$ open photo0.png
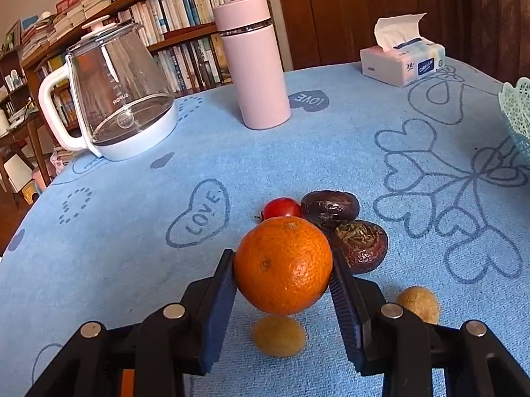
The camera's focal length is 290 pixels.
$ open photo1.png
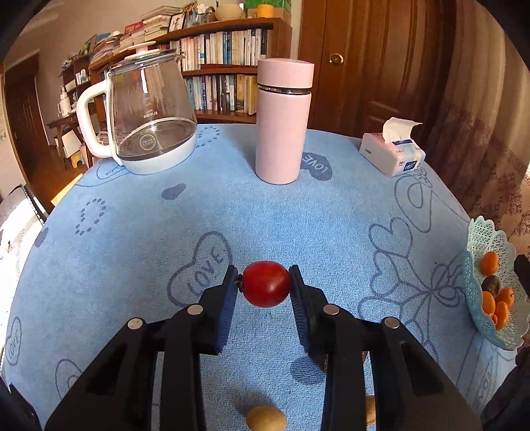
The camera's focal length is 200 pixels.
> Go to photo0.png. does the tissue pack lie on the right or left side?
right
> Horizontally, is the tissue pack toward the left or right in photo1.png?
right
